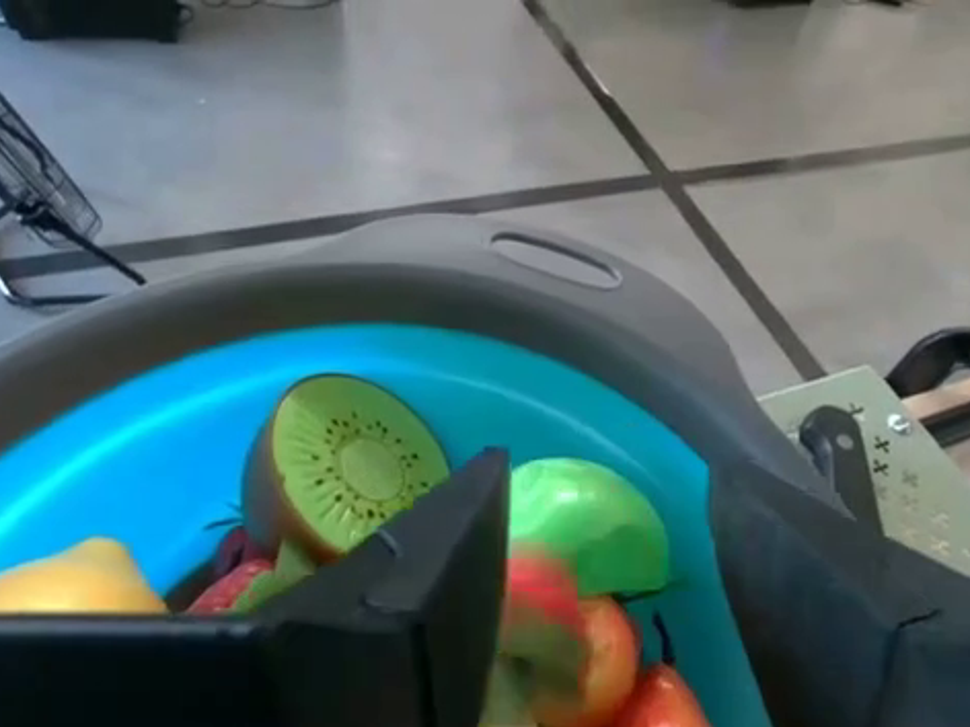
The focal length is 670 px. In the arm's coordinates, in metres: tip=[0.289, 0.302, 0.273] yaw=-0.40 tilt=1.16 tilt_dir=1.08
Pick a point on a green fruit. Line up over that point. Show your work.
Green fruit: at (582, 514)
Going straight down, the gripper lands at: (573, 572)
Error right in the image ≈ 0.002 m
Error up in the image ≈ 0.012 m
Image right, in the arm's axes = (cos(yaw), sin(yaw)) = (cos(-0.40), sin(-0.40)) = (0.921, -0.389)
Image up, in the arm's axes = (-sin(yaw), cos(yaw)) = (0.389, 0.921)
Move = error right × image right + error up × image up = 0.002 × (0.921, -0.389) + 0.012 × (0.389, 0.921) = (0.007, 0.010) m
New position = tip + move = (0.289, 0.302) + (0.007, 0.010) = (0.296, 0.312) m
Length of the move = √(0.007² + 0.010²) = 0.012 m
Lined up before moving (within 0.02 m)? 0.012 < 0.02, so yes
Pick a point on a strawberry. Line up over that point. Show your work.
Strawberry: at (218, 596)
Going straight down, the gripper lands at: (573, 572)
Error right in the image ≈ -0.067 m
Error up in the image ≈ -0.004 m
Image right, in the arm's axes = (cos(yaw), sin(yaw)) = (cos(-0.40), sin(-0.40)) = (0.921, -0.389)
Image up, in the arm's axes = (-sin(yaw), cos(yaw)) = (0.389, 0.921)
Move = error right × image right + error up × image up = -0.067 × (0.921, -0.389) + (-0.004) × (0.389, 0.921) = (-0.063, 0.022) m
New position = tip + move = (0.289, 0.302) + (-0.063, 0.022) = (0.226, 0.324) m
Length of the move = √((-0.063)² + 0.022²) = 0.067 m
Lined up before moving (within 0.02 m)? 0.067 ≥ 0.02, so no
